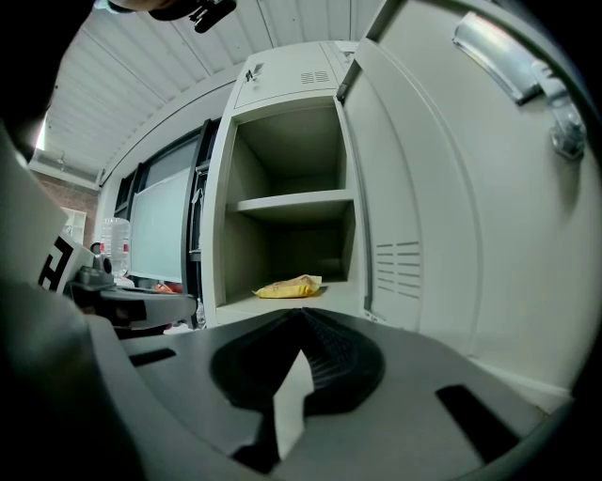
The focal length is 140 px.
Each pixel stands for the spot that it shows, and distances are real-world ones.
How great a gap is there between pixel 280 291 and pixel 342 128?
1.113 feet

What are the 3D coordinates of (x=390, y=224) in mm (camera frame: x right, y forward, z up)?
(106, 150, 16)

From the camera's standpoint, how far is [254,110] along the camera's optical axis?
0.253 meters

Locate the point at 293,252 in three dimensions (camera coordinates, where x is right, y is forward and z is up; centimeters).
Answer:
(-2.6, 62.0, -5.9)

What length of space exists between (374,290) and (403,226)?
3.89 inches

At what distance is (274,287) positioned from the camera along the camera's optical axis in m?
0.285

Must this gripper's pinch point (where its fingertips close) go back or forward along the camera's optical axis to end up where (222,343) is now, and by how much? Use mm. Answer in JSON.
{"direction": "back", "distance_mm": 58}

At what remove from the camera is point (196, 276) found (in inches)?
42.66

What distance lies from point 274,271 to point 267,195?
0.335 m

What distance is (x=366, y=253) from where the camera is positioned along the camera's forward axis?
0.188m

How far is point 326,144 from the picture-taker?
41.5 cm

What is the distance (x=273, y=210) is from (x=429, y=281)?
297 millimetres

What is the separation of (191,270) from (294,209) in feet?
4.065

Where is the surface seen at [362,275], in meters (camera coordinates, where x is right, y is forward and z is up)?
(0.088, 0.187, -0.052)

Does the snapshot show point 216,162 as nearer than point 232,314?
No

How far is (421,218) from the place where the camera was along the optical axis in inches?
3.93

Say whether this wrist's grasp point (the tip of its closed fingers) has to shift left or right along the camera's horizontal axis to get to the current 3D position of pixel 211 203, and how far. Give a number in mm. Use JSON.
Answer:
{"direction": "left", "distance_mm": 160}

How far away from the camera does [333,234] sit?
0.597 meters

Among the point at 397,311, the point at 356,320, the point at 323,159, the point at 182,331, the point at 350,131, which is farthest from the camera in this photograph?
the point at 182,331

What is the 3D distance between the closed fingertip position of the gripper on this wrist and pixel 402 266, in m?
0.121

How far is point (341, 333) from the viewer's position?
65 mm

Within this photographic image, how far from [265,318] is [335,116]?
0.448 metres

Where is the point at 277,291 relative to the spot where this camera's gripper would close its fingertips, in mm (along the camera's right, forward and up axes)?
(-39, 177, -57)

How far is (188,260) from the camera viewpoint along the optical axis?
1.033 m

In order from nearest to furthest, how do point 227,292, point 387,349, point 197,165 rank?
point 387,349, point 227,292, point 197,165

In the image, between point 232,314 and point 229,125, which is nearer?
point 232,314

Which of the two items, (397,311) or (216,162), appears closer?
(397,311)
